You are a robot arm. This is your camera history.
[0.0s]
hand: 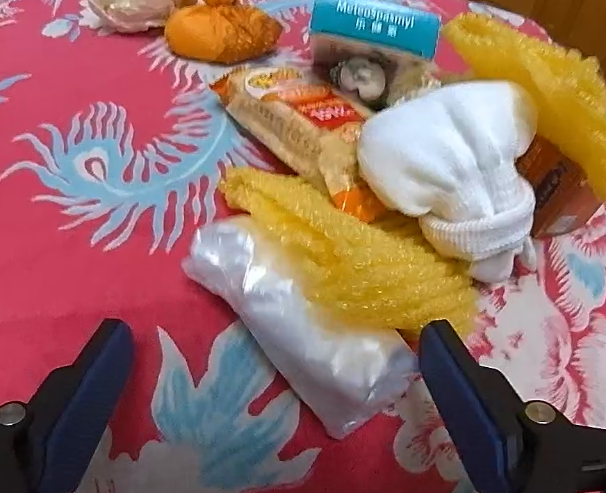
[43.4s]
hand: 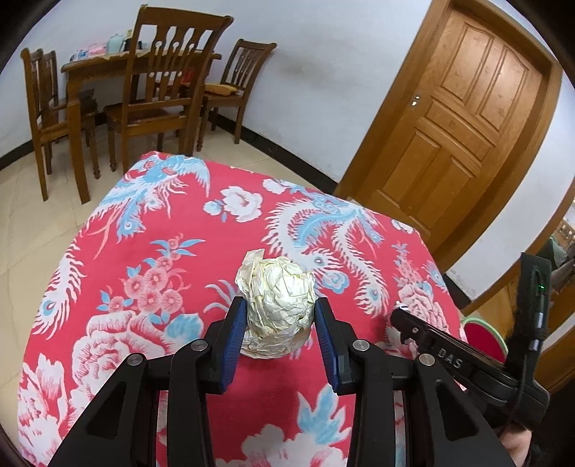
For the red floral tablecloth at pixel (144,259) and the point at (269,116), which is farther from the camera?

In terms of distance to the camera, between the red floral tablecloth at pixel (144,259) and the point at (269,116) the larger belongs to the point at (269,116).

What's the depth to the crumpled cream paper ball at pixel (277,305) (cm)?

Along the camera's viewing axis, the crumpled cream paper ball at pixel (277,305) is 10.4 cm out.

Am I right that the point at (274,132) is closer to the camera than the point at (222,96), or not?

nope

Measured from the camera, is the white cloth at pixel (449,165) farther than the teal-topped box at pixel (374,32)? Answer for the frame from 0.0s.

nope

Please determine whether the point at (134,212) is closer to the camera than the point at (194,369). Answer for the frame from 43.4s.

nope

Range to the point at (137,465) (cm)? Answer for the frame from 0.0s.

From where the picture was taken, the point at (137,465) is about 10.6 cm away.

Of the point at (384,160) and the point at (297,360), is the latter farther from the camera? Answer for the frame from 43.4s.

nope

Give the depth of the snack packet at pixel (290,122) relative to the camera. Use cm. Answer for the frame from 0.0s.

From the lens, the snack packet at pixel (290,122) is about 16.1 cm away.

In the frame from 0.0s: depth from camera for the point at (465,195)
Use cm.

Measured from the camera, the point at (465,195) is 11.9 cm away.

